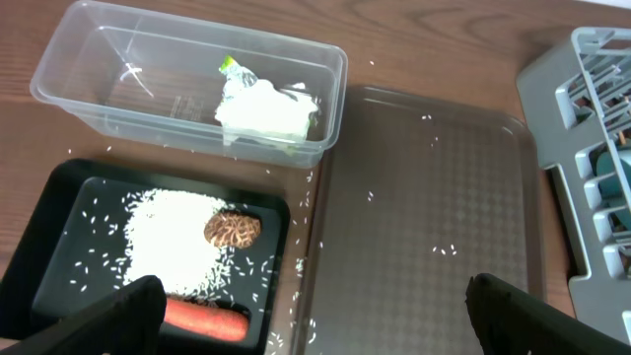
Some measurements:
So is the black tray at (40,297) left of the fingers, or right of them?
It's left for the black tray at (40,297).
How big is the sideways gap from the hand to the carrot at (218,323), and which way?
My estimate is 10.3 cm left.
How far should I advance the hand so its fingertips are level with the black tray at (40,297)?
The black tray at (40,297): 17.9 cm.
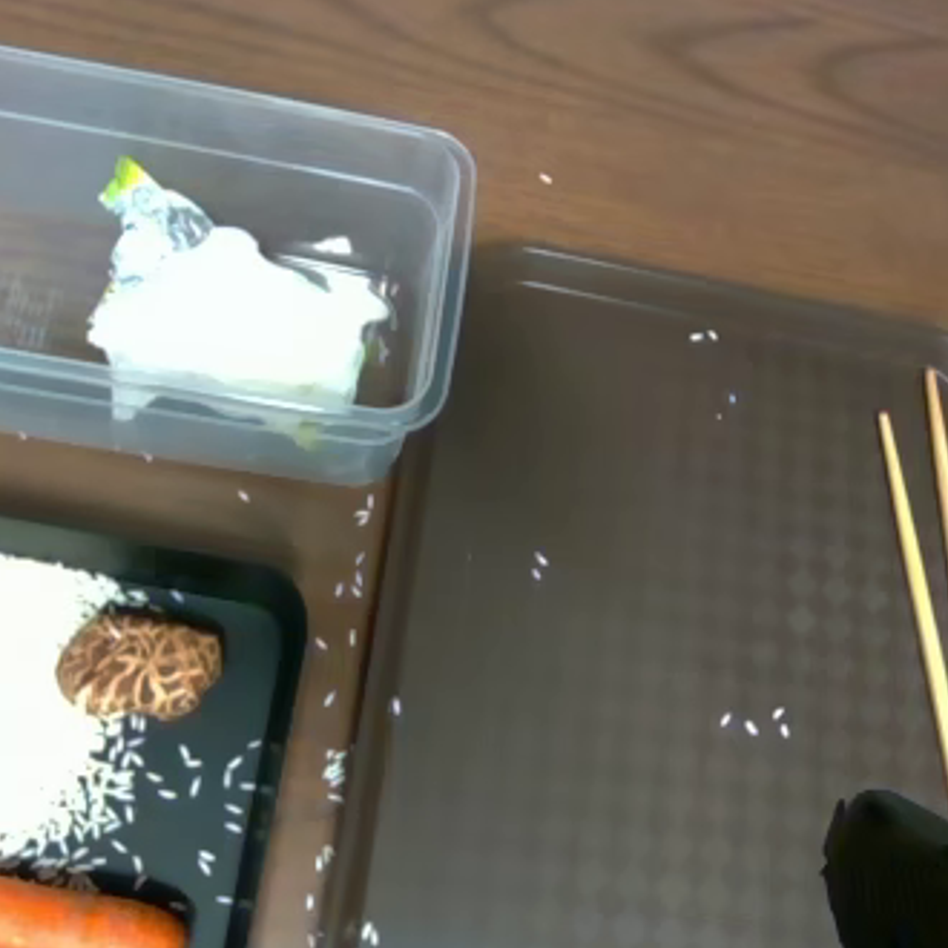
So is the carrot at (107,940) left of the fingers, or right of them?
It's left for the carrot at (107,940).
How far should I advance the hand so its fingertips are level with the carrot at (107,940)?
The carrot at (107,940): 15.9 cm.
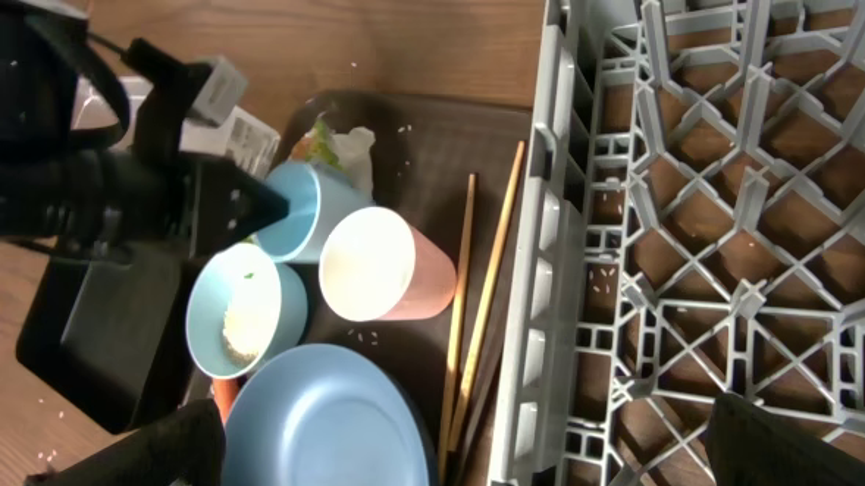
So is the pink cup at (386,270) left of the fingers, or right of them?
It's left for the pink cup at (386,270).
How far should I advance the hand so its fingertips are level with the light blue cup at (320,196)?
The light blue cup at (320,196): 25.8 cm.
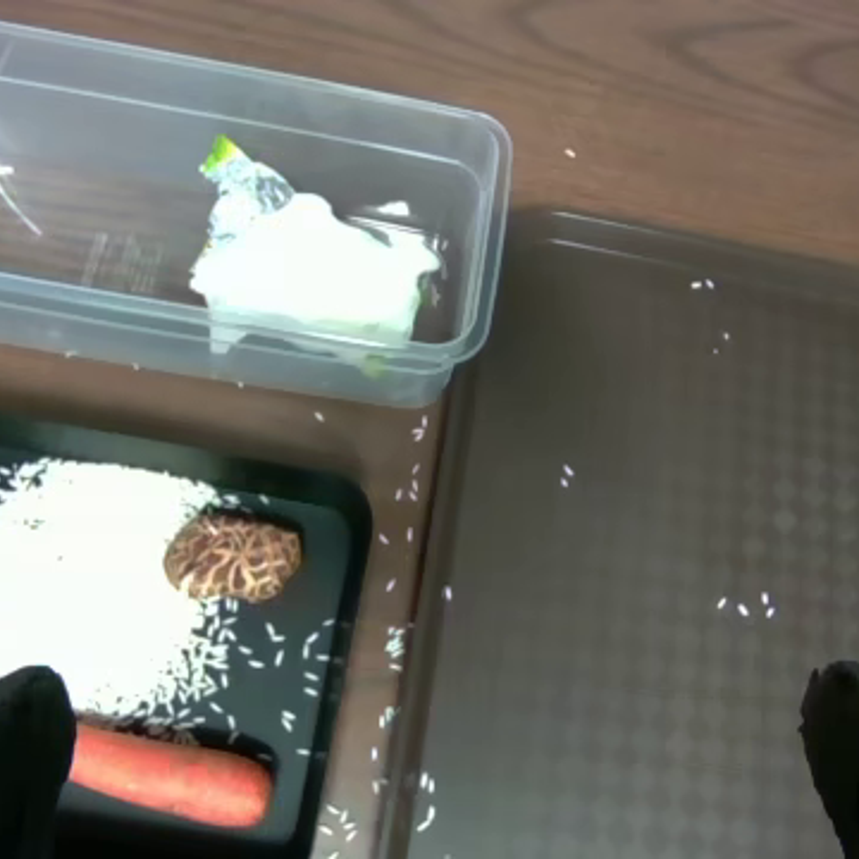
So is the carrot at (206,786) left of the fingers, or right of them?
It's left for the carrot at (206,786).
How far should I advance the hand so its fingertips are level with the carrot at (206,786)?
The carrot at (206,786): 15.9 cm.
